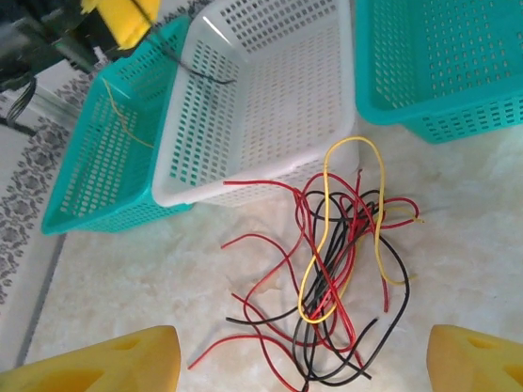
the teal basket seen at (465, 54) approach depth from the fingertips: 372 mm
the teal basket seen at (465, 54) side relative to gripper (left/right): right
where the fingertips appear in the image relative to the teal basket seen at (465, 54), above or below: below
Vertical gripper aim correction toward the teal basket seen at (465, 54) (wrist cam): up
